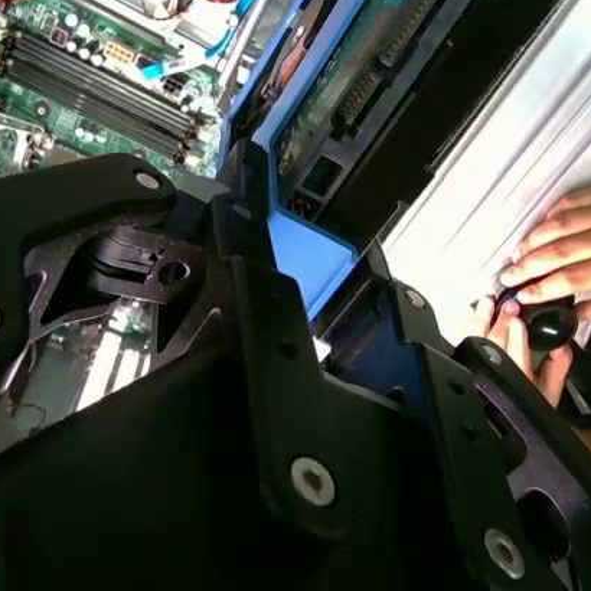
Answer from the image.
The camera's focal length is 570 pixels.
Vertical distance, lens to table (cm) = 41.0
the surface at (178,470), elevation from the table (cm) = 36.7
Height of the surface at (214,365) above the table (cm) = 34.8
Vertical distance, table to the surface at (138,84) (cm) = 1.7
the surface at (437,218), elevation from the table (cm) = 0.0
